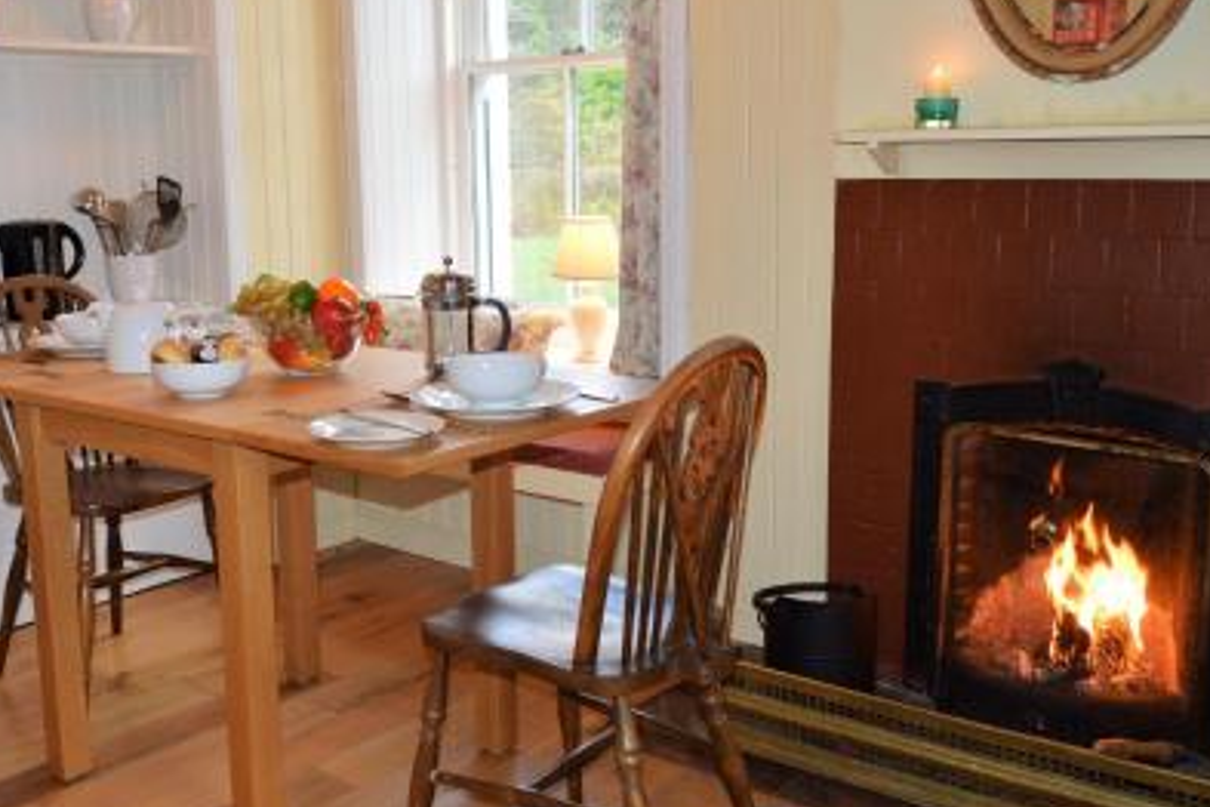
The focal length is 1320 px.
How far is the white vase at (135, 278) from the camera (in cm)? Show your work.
Opposite edges: (107, 278), (157, 278)
True size ~ 11.6 cm
Size in pixels = 157 - 107 = 50 px
Distance = focal length * true size / size in pixels = 1320 * 11.6 / 50 = 306.2 cm
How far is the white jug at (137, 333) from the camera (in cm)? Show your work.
Opposite edges: (137, 303), (137, 374)
True size ~ 13.7 cm
Size in pixels = 374 - 303 = 71 px
Distance = focal length * true size / size in pixels = 1320 * 13.7 / 71 = 254.7 cm
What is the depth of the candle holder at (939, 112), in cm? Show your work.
Opposite edges: (914, 112), (959, 112)
True size ~ 8.8 cm
Size in pixels = 959 - 914 = 45 px
Distance = focal length * true size / size in pixels = 1320 * 8.8 / 45 = 258.1 cm
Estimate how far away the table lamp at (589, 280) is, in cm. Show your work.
Opposite edges: (586, 215), (586, 364)
True size ~ 39.6 cm
Size in pixels = 364 - 215 = 149 px
Distance = focal length * true size / size in pixels = 1320 * 39.6 / 149 = 350.8 cm
